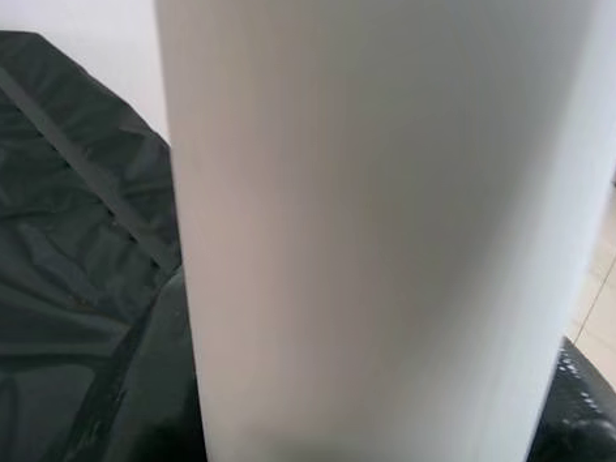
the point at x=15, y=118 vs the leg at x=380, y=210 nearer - The leg at x=380, y=210
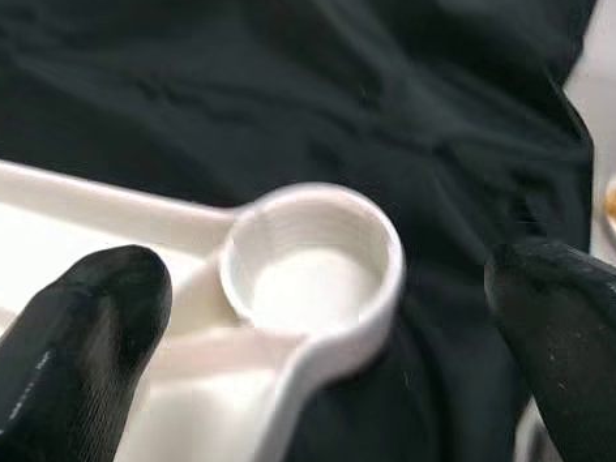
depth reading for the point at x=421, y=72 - 221mm
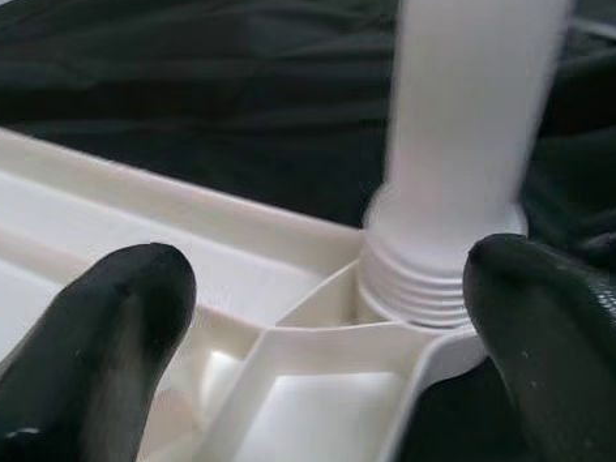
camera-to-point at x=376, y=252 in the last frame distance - 192mm
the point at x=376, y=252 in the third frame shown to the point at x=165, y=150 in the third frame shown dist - 148mm
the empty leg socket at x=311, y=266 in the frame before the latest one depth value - 162mm
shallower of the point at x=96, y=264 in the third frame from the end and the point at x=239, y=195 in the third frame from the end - The point at x=239, y=195 in the third frame from the end
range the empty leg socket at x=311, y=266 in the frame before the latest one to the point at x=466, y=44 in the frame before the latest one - 131mm
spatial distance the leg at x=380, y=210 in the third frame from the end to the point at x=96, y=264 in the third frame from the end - 379mm
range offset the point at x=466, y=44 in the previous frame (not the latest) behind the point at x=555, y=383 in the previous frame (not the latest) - 148mm
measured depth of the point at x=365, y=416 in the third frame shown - 186mm
